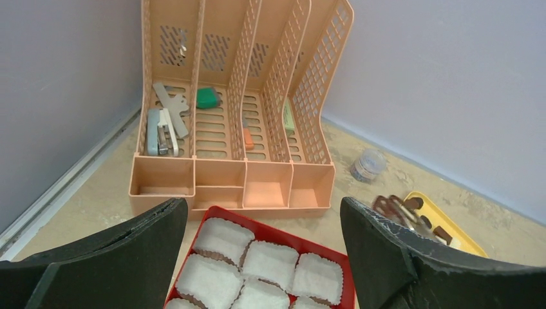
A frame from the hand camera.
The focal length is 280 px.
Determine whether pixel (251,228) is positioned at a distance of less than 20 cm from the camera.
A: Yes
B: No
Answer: B
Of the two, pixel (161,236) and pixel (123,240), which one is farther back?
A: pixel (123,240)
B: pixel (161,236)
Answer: B
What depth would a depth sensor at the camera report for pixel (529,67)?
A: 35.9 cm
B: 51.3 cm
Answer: B
